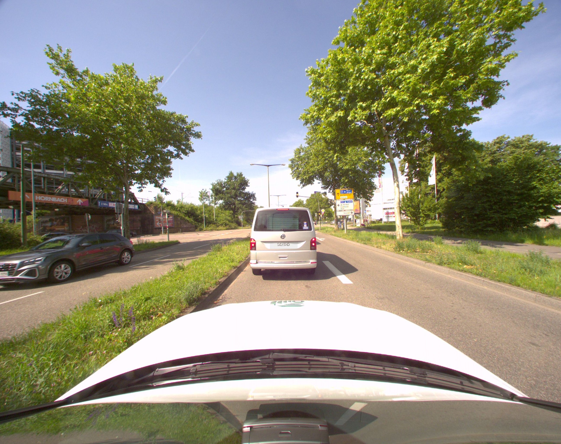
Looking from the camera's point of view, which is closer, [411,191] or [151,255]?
[151,255]

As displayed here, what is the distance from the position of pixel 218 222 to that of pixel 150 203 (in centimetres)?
1651

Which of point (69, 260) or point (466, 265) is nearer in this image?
point (466, 265)

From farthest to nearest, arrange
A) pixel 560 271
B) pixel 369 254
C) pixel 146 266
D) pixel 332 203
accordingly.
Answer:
1. pixel 332 203
2. pixel 369 254
3. pixel 146 266
4. pixel 560 271

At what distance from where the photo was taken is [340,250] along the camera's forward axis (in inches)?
429

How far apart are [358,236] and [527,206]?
391 inches

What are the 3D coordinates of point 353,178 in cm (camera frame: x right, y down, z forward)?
(861, -516, 2623)

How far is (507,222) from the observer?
13.1 meters

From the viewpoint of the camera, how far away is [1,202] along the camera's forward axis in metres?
24.2

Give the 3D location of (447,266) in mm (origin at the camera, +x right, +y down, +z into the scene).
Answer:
(4804, 1313, 6176)

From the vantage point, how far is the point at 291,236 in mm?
5781

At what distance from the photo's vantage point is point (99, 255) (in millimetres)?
7808

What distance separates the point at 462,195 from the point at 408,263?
12898 mm

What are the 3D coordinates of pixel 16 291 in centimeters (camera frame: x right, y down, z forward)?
(-736, 192, 577)

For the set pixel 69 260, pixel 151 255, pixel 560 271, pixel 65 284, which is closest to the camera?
pixel 560 271

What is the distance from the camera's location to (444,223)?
17402mm

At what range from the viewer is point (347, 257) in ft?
29.4

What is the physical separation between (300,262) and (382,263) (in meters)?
3.69

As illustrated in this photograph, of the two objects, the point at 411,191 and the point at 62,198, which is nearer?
the point at 411,191

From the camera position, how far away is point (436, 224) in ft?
89.8

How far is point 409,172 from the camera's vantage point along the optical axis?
15236mm

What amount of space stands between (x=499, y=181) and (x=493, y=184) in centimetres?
131

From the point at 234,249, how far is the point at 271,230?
409 cm
